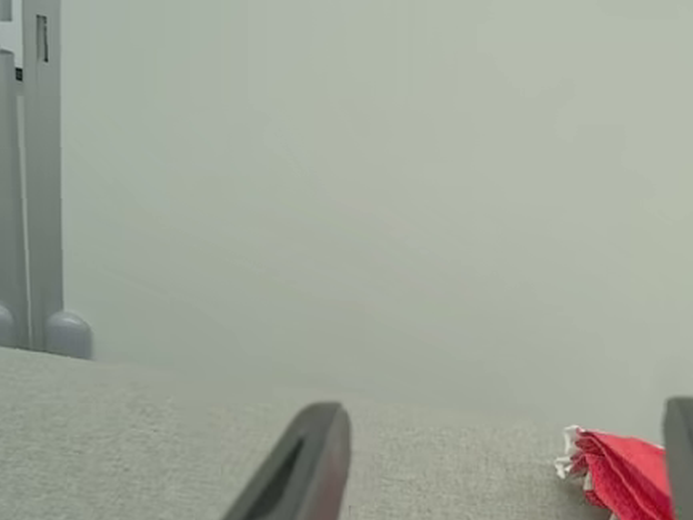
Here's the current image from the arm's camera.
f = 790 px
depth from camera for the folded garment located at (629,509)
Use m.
approx. 0.302 m
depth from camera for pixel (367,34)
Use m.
approx. 0.703 m
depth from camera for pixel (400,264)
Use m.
approx. 0.770 m
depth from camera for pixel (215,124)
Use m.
approx. 0.733 m
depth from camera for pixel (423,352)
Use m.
approx. 0.799 m
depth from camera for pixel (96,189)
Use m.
approx. 0.759 m
